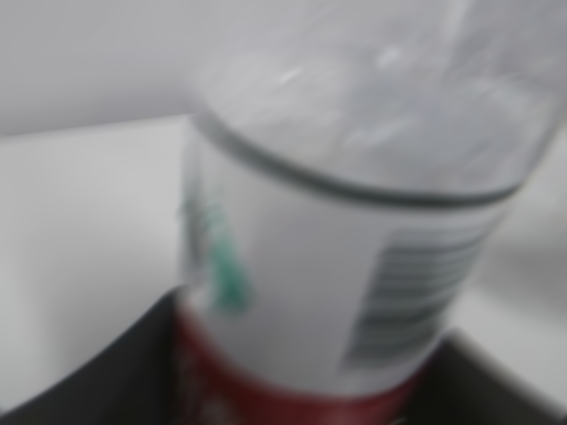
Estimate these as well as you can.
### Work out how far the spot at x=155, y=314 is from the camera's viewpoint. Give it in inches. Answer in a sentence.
The estimated depth of the spot at x=155, y=314 from the camera is 4.0 inches.

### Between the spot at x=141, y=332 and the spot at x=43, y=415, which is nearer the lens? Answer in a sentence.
In the depth comparison of the spot at x=43, y=415 and the spot at x=141, y=332, the closer one is the spot at x=43, y=415.

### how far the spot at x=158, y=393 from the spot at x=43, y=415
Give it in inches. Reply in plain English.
Straight-line distance, the spot at x=158, y=393 to the spot at x=43, y=415: 1.1 inches.

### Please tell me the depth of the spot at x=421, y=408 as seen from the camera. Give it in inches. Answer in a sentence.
The depth of the spot at x=421, y=408 is 3.8 inches.

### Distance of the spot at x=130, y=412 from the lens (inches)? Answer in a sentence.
From the viewpoint of this photo, the spot at x=130, y=412 is 3.1 inches away.

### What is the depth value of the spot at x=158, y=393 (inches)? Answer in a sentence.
The picture puts the spot at x=158, y=393 at a depth of 3.7 inches.

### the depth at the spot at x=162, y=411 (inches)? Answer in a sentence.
As far as I can tell, the spot at x=162, y=411 is 3.8 inches from the camera.

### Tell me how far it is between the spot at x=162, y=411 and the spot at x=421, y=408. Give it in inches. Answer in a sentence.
Between the spot at x=162, y=411 and the spot at x=421, y=408, the distance is 2.2 inches.

